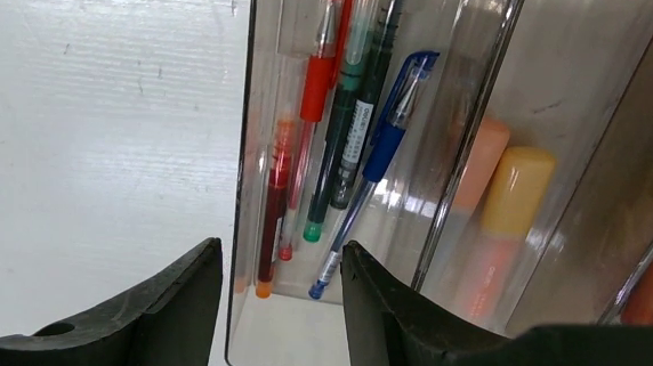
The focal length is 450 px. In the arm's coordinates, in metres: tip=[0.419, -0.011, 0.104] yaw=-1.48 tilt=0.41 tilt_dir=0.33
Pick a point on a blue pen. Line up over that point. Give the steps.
Blue pen: at (416, 70)
Going straight down, the gripper lands at: (304, 156)
Gap right in the picture ≈ 0.049 m
Gap up in the picture ≈ 0.044 m
Picture right, in the arm's axes = (cos(yaw), sin(yaw)) = (cos(-1.48), sin(-1.48)) = (0.091, -0.996)
Picture up, in the arm's axes = (-sin(yaw), cos(yaw)) = (0.996, 0.091)
Move = gap right × picture right + gap up × picture up = 0.049 × (0.091, -0.996) + 0.044 × (0.996, 0.091) = (0.048, -0.045) m
Target = tip + move = (0.419, -0.011) + (0.048, -0.045) = (0.467, -0.056) m
Distance to move = √(0.048² + (-0.045)²) = 0.066 m
Lined up before the move (within 0.02 m)? 0.066 ≥ 0.02, so no
